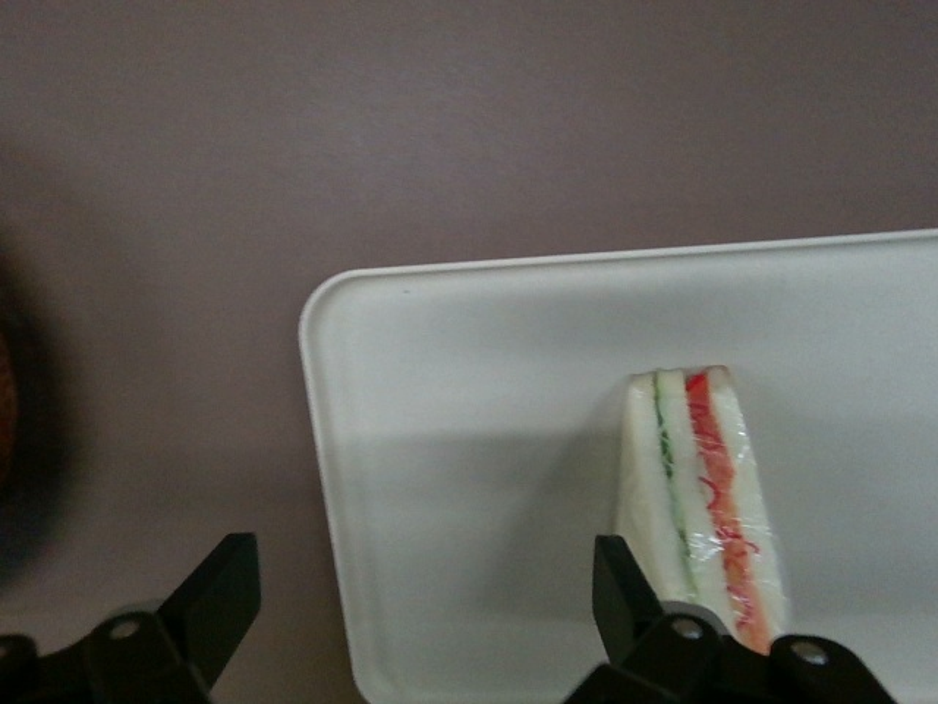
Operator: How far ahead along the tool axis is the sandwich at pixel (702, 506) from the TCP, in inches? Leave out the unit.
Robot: 2.8
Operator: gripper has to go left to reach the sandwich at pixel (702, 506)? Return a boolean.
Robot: false
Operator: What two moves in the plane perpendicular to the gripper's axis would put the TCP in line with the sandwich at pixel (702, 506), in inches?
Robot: right by 4.3 and down by 0.8
